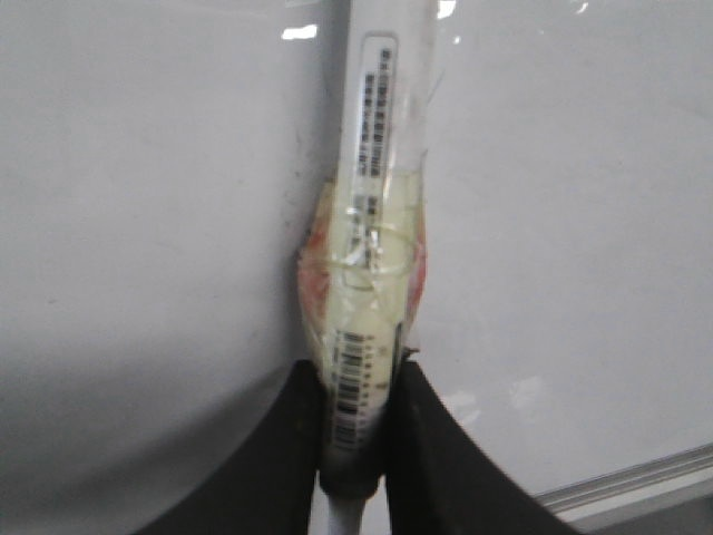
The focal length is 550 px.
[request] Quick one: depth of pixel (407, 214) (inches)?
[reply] 3.9 inches
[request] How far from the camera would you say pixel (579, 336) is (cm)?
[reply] 15.8 centimetres
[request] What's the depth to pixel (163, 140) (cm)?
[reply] 11.2 centimetres
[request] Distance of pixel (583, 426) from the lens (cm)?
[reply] 17.2 centimetres
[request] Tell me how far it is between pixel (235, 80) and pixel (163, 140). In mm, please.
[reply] 19 millimetres
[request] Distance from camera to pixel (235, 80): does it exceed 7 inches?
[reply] no
